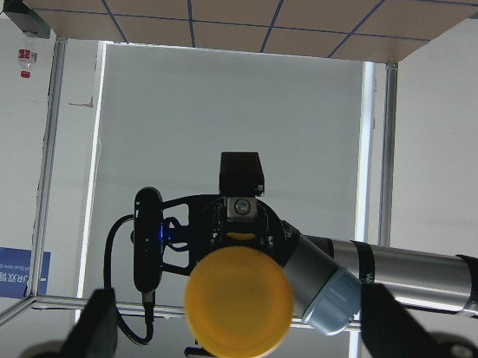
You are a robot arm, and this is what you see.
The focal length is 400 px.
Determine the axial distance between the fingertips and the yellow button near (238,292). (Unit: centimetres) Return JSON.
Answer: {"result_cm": 10.5}
